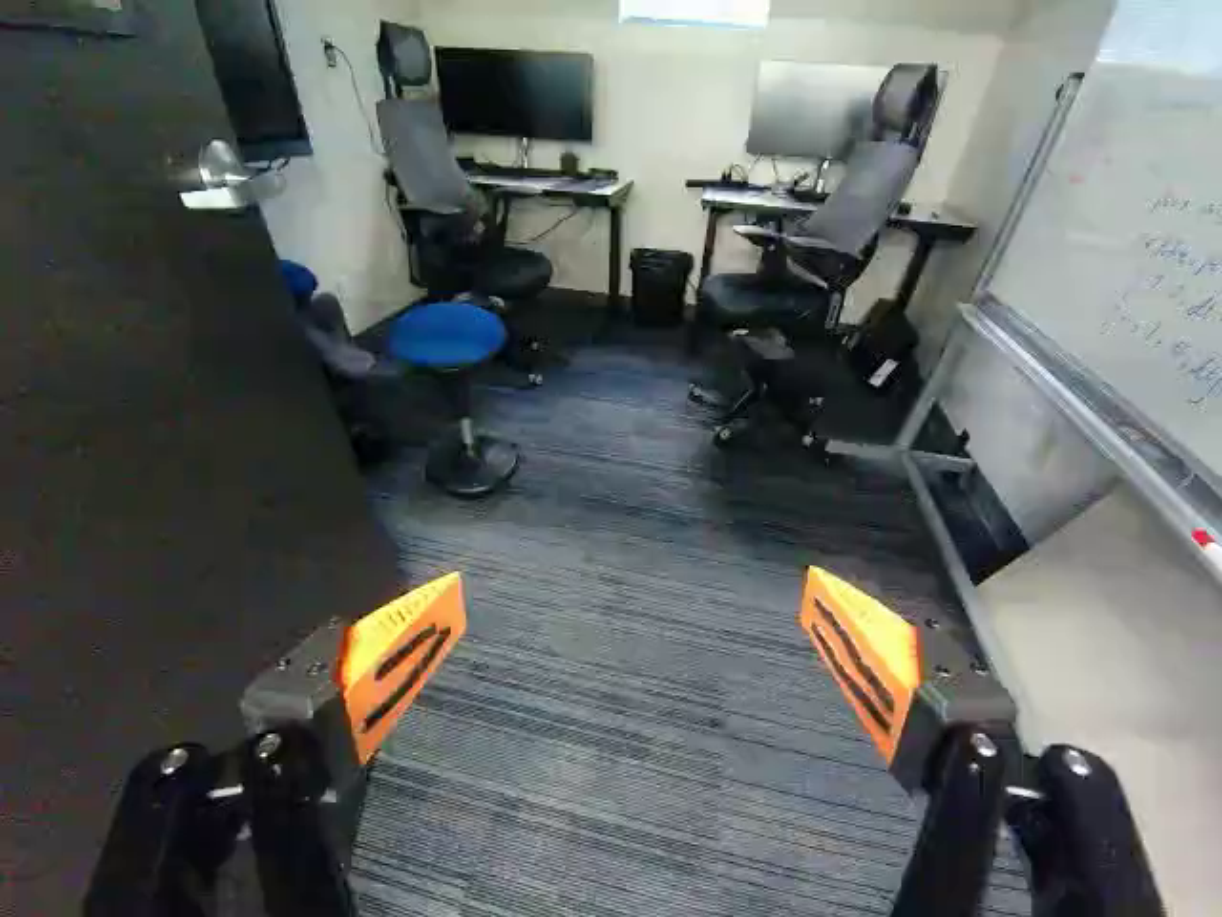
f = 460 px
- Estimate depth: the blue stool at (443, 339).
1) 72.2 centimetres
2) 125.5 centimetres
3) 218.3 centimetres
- 2
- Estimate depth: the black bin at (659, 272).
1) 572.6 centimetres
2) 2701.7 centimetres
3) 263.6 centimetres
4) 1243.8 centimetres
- 3
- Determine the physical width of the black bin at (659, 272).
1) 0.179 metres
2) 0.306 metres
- 2
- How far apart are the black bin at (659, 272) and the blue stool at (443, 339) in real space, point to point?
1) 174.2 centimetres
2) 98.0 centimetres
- 1
